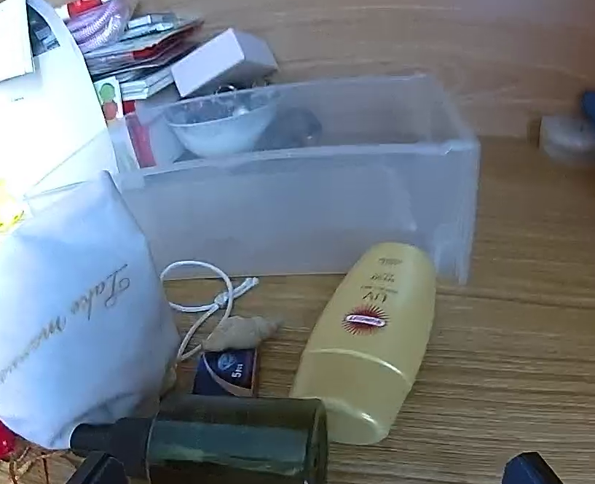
depth to the point at 229,243 = 24.4 centimeters
range the point at 239,231 to the point at 215,205 = 2.0 centimeters
closer to viewer the point at 239,231 vs the point at 225,41 = the point at 239,231
depth reading for the point at 245,468 = 11.7 centimeters
